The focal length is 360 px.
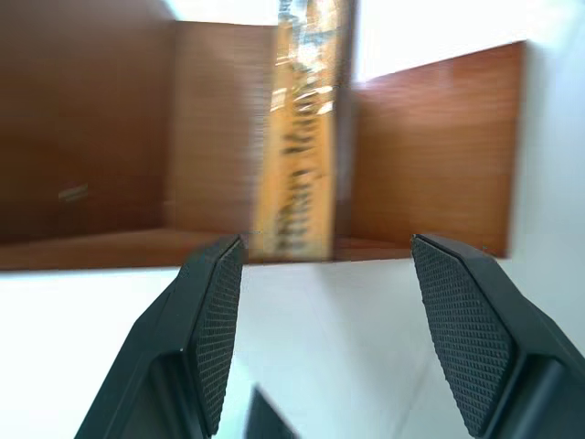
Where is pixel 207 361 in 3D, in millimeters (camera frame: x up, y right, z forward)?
(-27, -16, 68)

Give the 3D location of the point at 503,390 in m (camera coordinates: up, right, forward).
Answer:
(-0.030, 0.037, 0.062)

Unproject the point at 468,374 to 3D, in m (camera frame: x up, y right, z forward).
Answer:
(-0.031, 0.036, 0.073)

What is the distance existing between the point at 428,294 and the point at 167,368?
68mm

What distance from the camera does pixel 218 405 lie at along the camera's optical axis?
0.248 ft

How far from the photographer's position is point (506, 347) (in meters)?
0.061

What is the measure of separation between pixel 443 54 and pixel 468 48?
21 mm

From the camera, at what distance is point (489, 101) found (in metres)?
0.278

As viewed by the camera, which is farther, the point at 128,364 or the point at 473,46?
the point at 473,46

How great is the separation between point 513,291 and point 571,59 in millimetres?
265

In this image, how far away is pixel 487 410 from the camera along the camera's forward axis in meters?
0.065

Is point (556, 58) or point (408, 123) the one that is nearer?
point (556, 58)

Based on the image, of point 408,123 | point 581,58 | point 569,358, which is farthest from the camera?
point 408,123

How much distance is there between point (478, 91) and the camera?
28.5 cm

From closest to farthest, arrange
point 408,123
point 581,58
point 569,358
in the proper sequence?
point 569,358 → point 581,58 → point 408,123

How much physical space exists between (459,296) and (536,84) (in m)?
0.258

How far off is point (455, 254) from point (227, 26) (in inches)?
10.21

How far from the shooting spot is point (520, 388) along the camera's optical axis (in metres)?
0.060

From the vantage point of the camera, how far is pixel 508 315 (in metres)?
0.064

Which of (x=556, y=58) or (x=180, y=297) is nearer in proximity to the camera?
(x=180, y=297)

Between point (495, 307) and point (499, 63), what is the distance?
0.276 m

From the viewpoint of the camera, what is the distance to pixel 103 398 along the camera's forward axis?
5.5 cm

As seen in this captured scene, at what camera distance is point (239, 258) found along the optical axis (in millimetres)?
96
